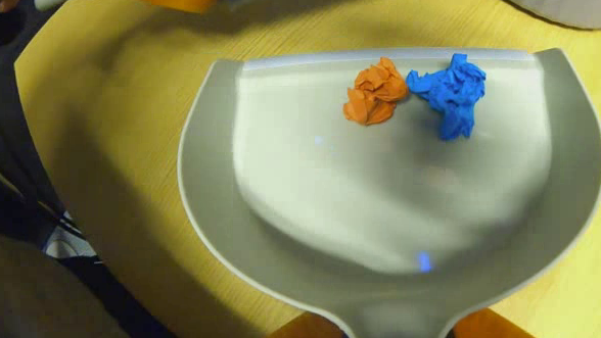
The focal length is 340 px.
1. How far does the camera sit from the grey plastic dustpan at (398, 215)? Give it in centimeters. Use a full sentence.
Measured from the camera, the grey plastic dustpan at (398, 215) is 15.6 centimetres away.
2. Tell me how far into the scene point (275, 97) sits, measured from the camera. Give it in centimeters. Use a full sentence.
From the viewpoint of this photo, point (275, 97) is 18.9 centimetres away.
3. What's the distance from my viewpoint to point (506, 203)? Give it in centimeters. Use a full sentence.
The range from the camera to point (506, 203) is 13.7 centimetres.
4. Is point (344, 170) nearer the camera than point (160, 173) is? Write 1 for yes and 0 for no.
1
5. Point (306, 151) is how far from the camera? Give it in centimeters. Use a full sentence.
Relative to the camera, point (306, 151) sits at a depth of 17.9 centimetres.
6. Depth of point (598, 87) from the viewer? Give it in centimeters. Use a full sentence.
Point (598, 87) sits 15.8 centimetres from the camera.
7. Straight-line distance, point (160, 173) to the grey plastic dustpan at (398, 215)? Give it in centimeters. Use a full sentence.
The grey plastic dustpan at (398, 215) lies at a distance from point (160, 173) of about 18.3 centimetres.
